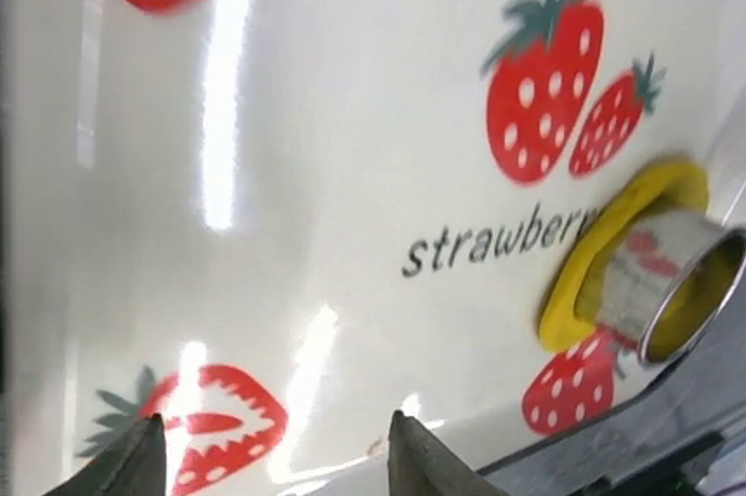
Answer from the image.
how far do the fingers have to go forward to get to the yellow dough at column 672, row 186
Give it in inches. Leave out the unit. 5.4
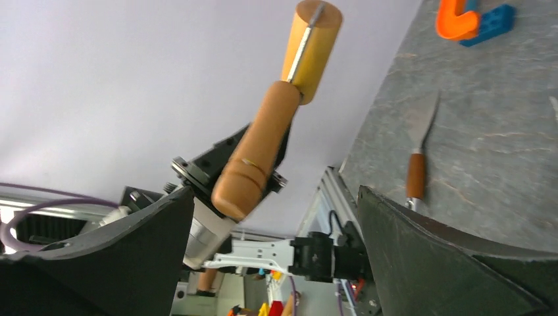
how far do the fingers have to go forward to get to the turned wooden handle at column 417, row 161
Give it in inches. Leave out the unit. 8.3
